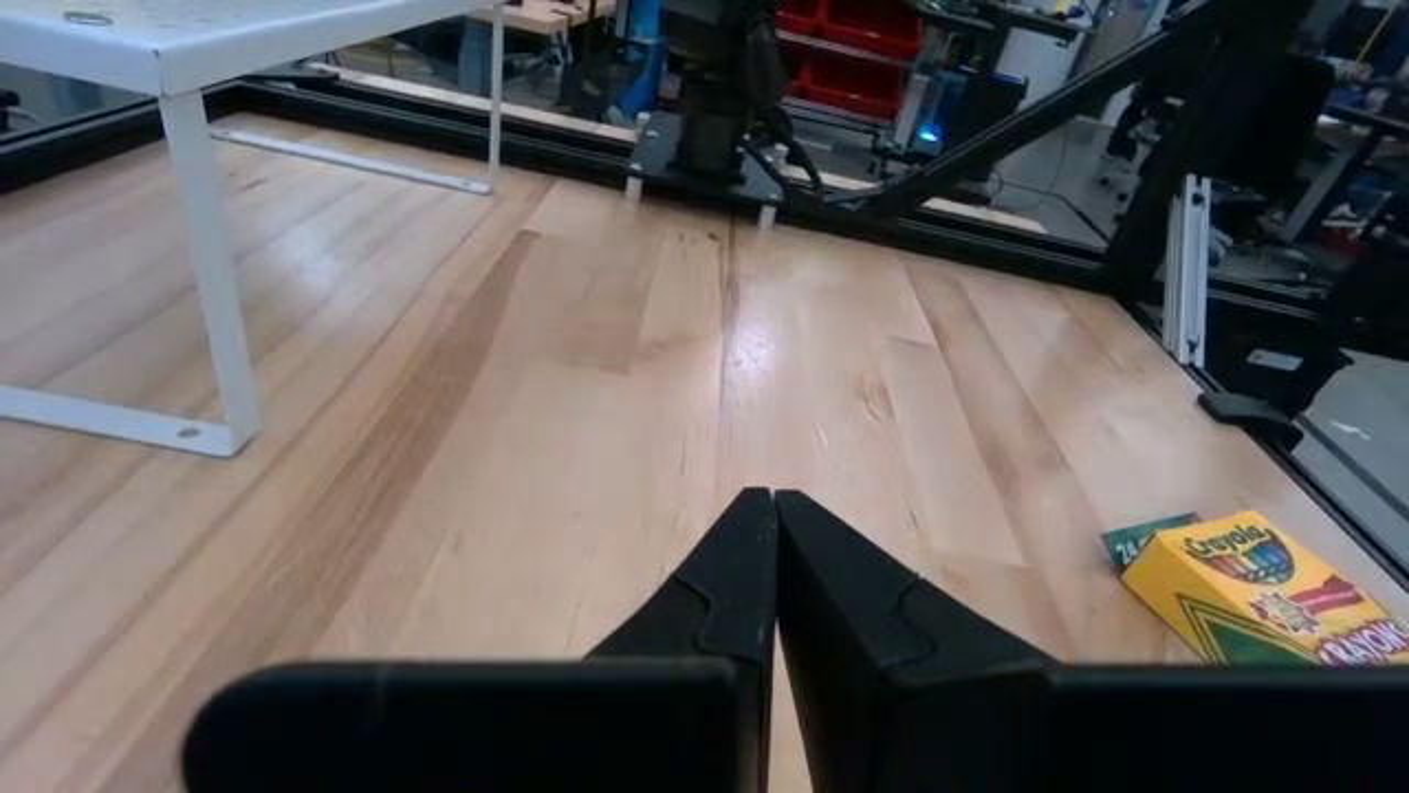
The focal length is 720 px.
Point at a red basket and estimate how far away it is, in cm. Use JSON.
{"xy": [853, 84], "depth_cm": 357.4}
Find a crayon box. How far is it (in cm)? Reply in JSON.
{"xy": [1244, 593], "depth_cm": 26.5}
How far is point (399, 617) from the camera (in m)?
0.215
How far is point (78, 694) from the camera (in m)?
0.179
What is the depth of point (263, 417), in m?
0.275
